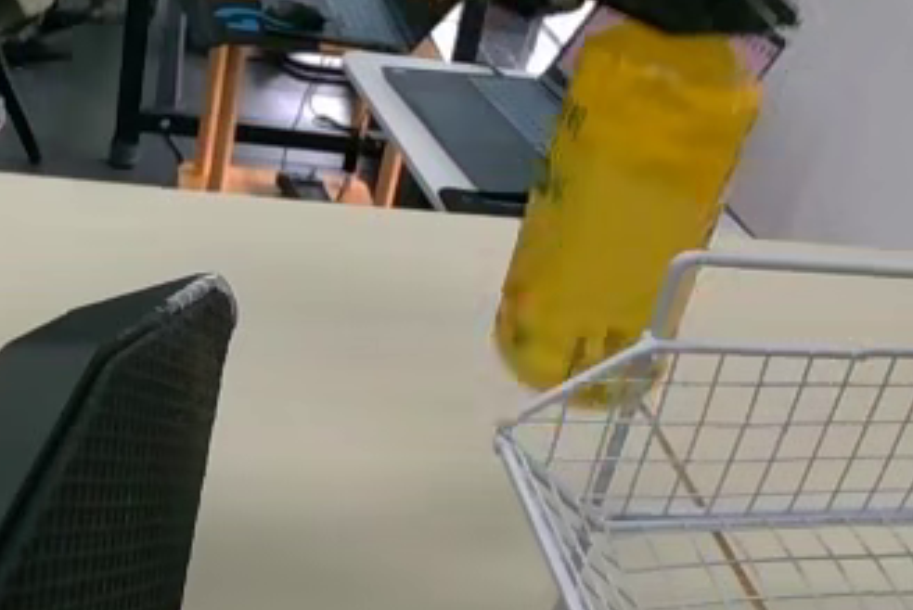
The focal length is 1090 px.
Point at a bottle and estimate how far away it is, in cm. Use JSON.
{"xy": [663, 107], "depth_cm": 33.1}
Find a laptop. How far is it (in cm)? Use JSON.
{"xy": [491, 118], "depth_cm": 122.0}
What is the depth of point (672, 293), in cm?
25.2
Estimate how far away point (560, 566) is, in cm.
22.2
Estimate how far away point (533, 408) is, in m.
0.256
